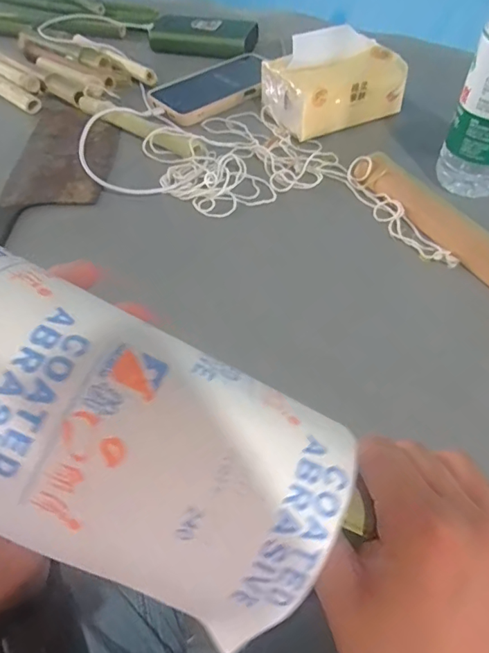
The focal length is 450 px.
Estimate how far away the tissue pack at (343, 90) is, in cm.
47.3
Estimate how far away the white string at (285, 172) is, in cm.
44.6
